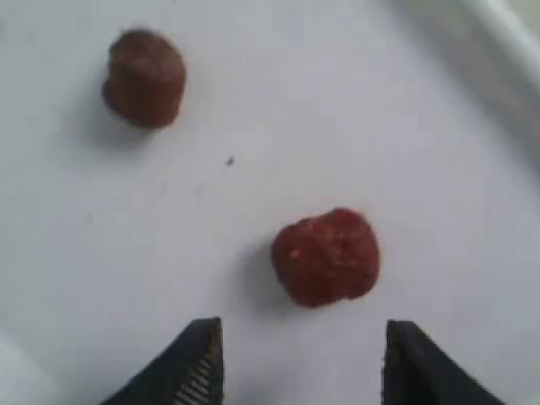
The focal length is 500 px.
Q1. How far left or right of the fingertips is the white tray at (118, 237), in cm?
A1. 5.6 cm to the left.

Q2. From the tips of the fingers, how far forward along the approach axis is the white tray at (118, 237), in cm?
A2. 3.8 cm from the fingertips.

